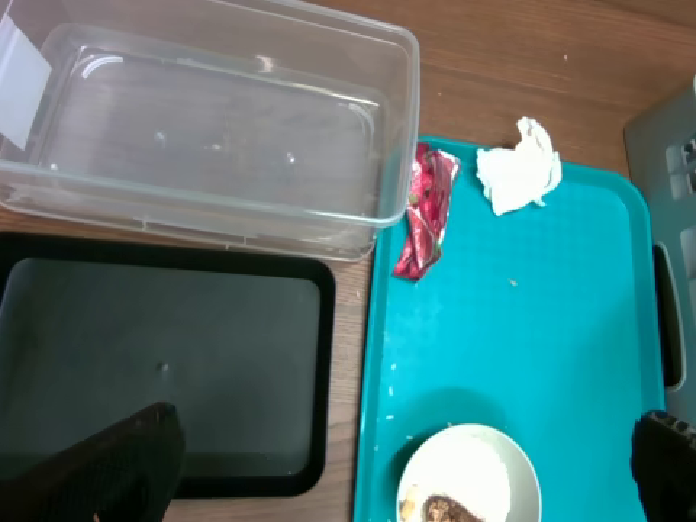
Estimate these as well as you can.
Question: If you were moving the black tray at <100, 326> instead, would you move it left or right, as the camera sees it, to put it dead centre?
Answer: Right.

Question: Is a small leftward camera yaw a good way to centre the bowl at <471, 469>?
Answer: No.

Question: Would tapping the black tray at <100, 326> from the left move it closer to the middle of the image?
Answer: Yes.

